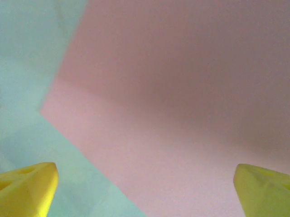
the sheet at x=181, y=113 distance from viewpoint (inches)	4.4
left or right the sheet at x=181, y=113	right
